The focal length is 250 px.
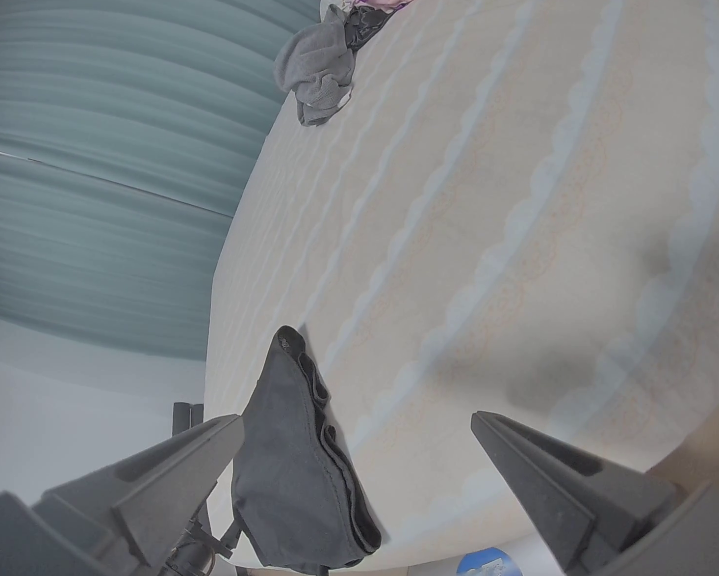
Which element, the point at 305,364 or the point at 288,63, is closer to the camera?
the point at 305,364

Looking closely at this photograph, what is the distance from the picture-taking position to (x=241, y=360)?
0.48m

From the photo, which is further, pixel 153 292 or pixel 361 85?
pixel 153 292

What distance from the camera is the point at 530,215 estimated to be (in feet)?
0.38

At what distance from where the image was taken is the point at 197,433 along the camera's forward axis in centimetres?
6.8

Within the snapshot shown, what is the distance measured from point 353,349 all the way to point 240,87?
1.62 metres

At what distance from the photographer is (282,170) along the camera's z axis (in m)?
0.57

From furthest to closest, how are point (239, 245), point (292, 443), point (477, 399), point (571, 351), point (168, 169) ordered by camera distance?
point (168, 169) > point (239, 245) > point (292, 443) > point (477, 399) > point (571, 351)

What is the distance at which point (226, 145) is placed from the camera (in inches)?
50.64

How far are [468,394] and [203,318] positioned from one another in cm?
231.8

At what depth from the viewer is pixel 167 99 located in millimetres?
985

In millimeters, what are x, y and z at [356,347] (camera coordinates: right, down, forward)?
(-2, 49, 206)

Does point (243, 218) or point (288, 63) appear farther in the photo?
point (243, 218)

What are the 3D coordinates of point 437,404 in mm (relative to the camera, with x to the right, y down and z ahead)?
(45, 66, 135)

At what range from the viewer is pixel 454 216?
0.16m

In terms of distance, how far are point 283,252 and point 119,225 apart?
1.73 metres

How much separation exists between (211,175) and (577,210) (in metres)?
1.75

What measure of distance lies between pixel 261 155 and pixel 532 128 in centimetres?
119.5

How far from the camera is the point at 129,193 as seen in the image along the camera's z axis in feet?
3.88

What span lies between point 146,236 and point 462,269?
77.81 inches

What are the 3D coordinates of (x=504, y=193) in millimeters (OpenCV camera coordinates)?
(83, -54, 130)

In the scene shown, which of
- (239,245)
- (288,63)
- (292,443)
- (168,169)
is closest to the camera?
(292,443)

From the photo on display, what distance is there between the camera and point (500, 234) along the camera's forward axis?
0.13 m
